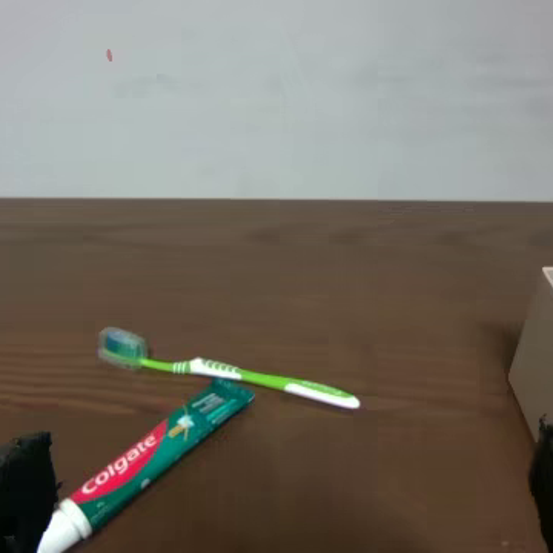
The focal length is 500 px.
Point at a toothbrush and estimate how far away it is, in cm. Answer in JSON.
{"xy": [120, 344], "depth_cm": 35.6}
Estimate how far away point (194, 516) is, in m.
0.263
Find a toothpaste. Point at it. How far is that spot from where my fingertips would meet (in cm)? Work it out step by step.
Where the fingertips would meet: pixel (278, 454), depth ≈ 9.5 cm
Toothpaste: pixel (100, 498), depth ≈ 25.2 cm
Ahead = object depth − fingertip depth = 25.2 − 9.5 = 15.7 cm
Right of the fingertips ≈ -9.2 cm
Down from the fingertips ≈ 7.9 cm
Total distance = √(ahead² + right² + down²) = √(15.7² + (-9.2)² + 7.9²) = 19.8 cm
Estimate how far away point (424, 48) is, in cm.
52.2
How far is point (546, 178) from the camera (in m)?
0.594
